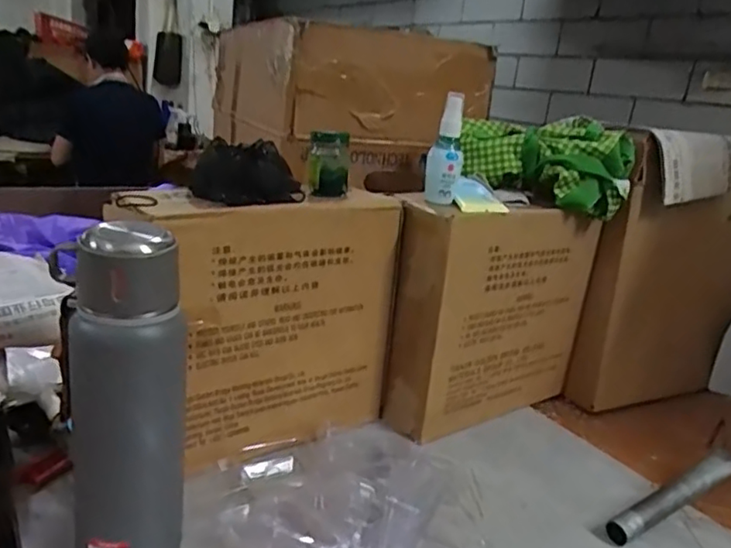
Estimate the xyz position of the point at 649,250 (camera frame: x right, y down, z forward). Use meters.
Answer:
(0.382, -0.032, 0.821)

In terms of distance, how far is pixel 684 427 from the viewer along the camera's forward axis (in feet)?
2.768

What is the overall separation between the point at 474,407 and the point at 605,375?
0.705ft

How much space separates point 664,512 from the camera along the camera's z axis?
60.8 cm

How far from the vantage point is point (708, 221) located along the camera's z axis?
868 millimetres

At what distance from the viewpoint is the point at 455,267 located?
2.145 ft

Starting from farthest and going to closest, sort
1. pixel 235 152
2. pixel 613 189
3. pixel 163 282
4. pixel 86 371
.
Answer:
pixel 613 189 → pixel 235 152 → pixel 86 371 → pixel 163 282

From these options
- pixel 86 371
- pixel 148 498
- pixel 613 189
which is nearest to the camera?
pixel 86 371

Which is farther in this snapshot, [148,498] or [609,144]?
[609,144]

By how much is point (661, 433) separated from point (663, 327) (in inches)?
5.94

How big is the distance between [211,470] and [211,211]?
267 mm

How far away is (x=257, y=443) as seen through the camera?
65.0cm

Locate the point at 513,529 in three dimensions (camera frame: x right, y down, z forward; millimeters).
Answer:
(143, 248, 593)

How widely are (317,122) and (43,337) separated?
1.483 ft

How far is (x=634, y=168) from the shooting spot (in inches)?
29.78

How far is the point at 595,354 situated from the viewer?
2.754ft

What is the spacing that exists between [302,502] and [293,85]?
526 mm

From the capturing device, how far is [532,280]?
29.53 inches

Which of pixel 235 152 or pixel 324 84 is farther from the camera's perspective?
pixel 324 84

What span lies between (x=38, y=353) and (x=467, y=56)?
68.7 centimetres

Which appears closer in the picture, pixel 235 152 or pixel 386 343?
pixel 235 152

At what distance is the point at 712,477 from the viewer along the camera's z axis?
2.110 feet

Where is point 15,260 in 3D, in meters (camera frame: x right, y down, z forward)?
(-0.392, -0.015, 0.684)
